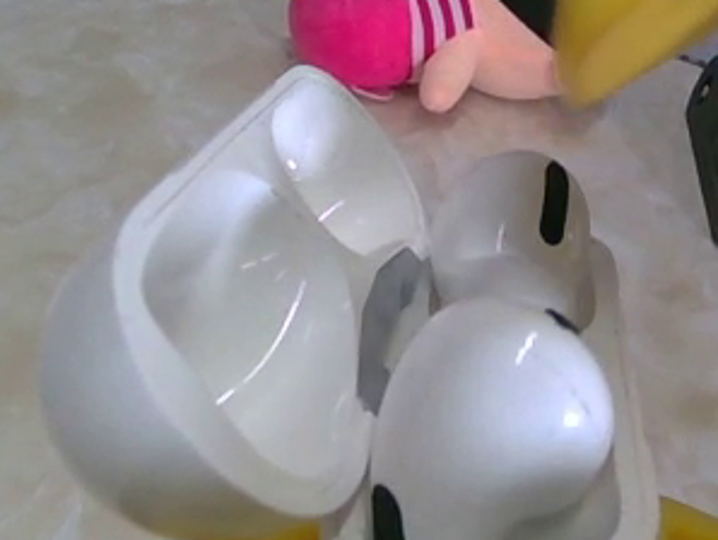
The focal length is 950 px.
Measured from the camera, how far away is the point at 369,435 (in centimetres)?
6.5

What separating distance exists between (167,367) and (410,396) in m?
0.018

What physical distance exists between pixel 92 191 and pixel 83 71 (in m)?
0.101

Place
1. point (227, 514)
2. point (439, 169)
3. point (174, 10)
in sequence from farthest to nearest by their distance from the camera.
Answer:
point (174, 10) > point (439, 169) > point (227, 514)

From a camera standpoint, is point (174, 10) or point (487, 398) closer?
point (487, 398)

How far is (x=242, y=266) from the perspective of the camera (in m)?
0.069

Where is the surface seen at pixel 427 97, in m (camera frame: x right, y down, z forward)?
(0.035, -0.086, 0.468)

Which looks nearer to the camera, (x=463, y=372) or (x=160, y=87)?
(x=463, y=372)

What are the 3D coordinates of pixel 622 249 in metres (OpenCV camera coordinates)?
(0.119, -0.009, 0.416)

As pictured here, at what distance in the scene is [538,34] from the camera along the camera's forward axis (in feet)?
1.541

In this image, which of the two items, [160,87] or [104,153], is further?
[160,87]

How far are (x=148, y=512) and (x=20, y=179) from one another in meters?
0.359

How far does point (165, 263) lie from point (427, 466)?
2.1 centimetres

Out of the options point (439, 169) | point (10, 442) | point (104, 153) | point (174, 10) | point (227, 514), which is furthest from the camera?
point (174, 10)

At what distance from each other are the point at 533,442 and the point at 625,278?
35.3 centimetres

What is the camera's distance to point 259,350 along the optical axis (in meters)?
0.066

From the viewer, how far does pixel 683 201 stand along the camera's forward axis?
0.459m

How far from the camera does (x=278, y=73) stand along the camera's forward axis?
0.498 meters

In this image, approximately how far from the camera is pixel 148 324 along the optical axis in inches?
2.16

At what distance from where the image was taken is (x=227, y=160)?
0.249 feet

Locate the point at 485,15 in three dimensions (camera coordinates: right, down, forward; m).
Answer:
(0.064, -0.129, 0.471)

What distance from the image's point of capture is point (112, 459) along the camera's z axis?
0.054 meters

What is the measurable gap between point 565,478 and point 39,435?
10.14 inches
